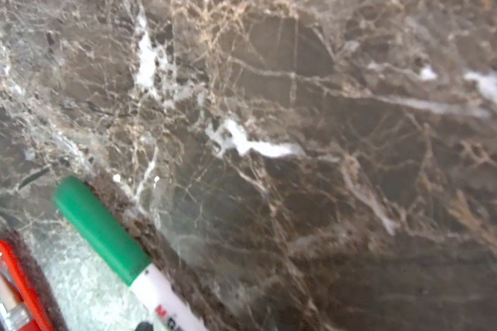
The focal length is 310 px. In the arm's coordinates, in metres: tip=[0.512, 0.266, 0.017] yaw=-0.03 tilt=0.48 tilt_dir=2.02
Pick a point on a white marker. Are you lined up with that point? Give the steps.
White marker: pixel (187, 327)
Spot straight below the gripper: (212, 293)
Offset right in the image ≈ -0.007 m
Offset up in the image ≈ -0.007 m
Image right, in the arm's axes = (cos(yaw), sin(yaw)) = (cos(-0.03), sin(-0.03)) = (1.000, -0.030)
Image up, in the arm's axes = (-sin(yaw), cos(yaw)) = (0.030, 1.000)
Move = offset right × image right + offset up × image up = -0.007 × (1.000, -0.030) + (-0.007) × (0.030, 1.000) = (-0.007, -0.007) m
Target = tip + move = (0.512, 0.266) + (-0.007, -0.007) = (0.505, 0.259) m
Distance to move = √((-0.007)² + (-0.007)²) = 0.010 m
Lined up (within 0.02 m)? 0.010 < 0.02, so yes
